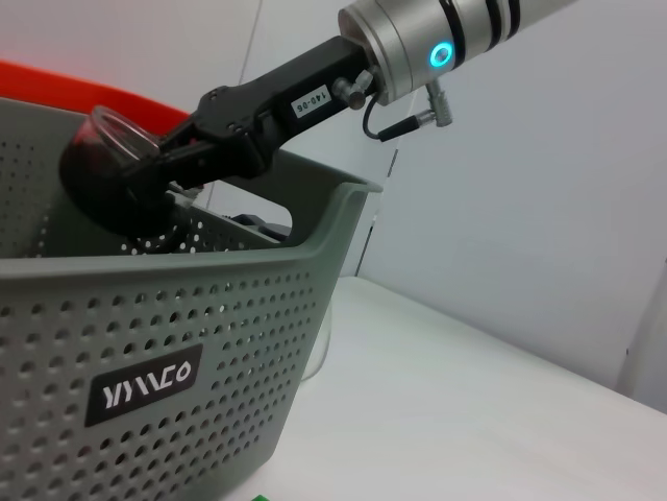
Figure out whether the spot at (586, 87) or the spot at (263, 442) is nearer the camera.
the spot at (263, 442)
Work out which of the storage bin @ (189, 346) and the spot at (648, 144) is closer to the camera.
the storage bin @ (189, 346)
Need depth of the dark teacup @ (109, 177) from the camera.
38.0 centimetres
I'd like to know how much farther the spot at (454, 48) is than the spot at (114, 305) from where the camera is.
14.2 centimetres
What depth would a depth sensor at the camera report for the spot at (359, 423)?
51.9 centimetres
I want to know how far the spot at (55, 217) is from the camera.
49.0 centimetres
